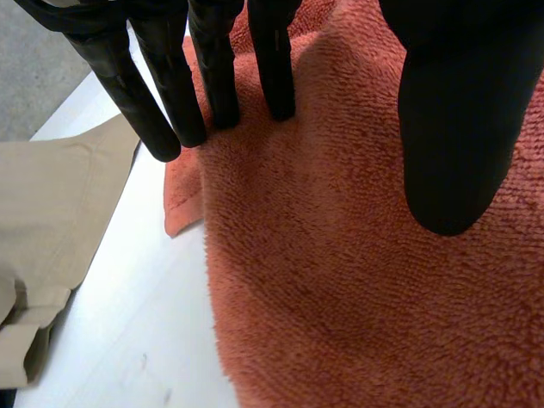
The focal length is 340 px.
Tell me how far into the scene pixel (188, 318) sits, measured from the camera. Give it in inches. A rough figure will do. 6
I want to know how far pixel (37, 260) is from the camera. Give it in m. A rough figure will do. 0.23
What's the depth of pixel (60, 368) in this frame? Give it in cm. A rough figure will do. 18
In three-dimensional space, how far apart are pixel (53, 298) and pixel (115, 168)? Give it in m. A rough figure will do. 0.10
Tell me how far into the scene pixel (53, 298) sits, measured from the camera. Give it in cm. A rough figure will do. 21
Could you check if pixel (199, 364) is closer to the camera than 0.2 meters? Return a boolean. true
